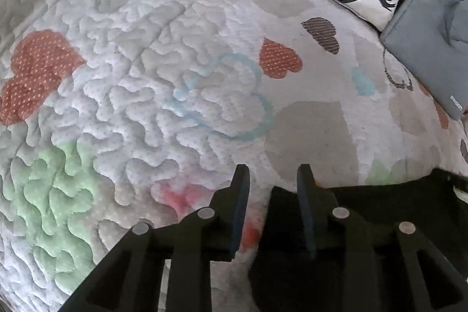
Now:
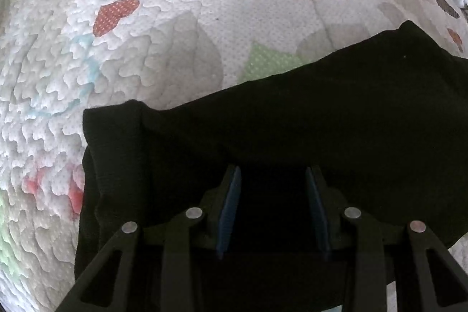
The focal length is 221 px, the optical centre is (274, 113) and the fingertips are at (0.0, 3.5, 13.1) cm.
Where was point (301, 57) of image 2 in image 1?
[392, 176]
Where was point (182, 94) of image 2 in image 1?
[335, 176]
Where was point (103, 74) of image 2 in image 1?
[278, 125]
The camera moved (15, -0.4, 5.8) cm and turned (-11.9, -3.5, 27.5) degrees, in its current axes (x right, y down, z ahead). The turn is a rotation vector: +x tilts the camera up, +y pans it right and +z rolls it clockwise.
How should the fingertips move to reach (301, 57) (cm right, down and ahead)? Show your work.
Same point in image 1: (392, 176)
Lens distortion: too large to triangulate
Estimated depth ≈ 17.9 cm
Right of the camera = (x - centre x) * depth / focal length = (301 - 274) * 17.9 / 221 = 2.2 cm
Down from the camera = (y - centre y) * depth / focal length = (57 - 113) * 17.9 / 221 = -4.5 cm
From the fingertips = (right, down, depth) - fingertips = (2.2, -4.5, 17.9) - (0.0, 3.5, 13.1) = (2.2, -8.0, 4.8) cm
Would closing now pinch that exact spot? no
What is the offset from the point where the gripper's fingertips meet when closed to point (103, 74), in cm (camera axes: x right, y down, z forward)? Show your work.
Same point in image 1: (278, 125)
Lens distortion: too large to triangulate
Estimated depth ≈ 14.0 cm
Right of the camera ≈ -14.1 cm
Down from the camera ≈ -3.2 cm
From the fingertips = (right, down, depth) - fingertips = (-14.1, -3.2, 14.0) - (0.0, 3.5, 13.1) = (-14.1, -6.7, 0.9) cm
Would closing now pinch that exact spot? no
